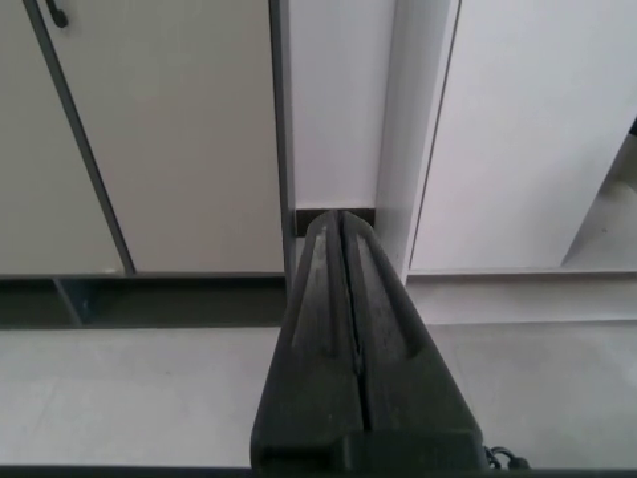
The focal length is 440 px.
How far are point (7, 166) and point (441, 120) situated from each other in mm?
627

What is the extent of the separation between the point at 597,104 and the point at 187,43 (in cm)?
55.2

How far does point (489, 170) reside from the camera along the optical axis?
0.666 meters

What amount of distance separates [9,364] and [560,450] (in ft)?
3.284

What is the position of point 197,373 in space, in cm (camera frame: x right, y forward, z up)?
(-22.7, 79.5, -25.1)

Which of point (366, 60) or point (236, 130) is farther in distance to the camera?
point (366, 60)

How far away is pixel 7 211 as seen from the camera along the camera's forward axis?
2.165ft

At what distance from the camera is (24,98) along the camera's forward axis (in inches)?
21.65

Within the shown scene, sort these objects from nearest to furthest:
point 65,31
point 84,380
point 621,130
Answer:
point 65,31
point 621,130
point 84,380

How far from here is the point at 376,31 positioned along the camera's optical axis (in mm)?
821

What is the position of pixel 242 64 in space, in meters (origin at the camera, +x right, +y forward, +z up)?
(-0.095, 0.538, 0.217)

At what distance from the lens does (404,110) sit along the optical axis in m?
0.741

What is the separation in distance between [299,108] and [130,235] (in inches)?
16.93

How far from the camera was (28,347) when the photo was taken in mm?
822

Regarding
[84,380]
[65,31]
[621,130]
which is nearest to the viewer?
[65,31]

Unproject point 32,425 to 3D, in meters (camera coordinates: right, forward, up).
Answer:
(-0.492, 0.714, -0.321)

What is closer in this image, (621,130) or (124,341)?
(621,130)

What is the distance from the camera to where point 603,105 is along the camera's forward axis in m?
0.607

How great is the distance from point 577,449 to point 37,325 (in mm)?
1017

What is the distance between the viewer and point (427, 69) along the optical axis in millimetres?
603

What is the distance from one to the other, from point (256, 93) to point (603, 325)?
0.849 m

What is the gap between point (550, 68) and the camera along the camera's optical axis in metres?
0.572

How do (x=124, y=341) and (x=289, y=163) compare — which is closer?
(x=289, y=163)
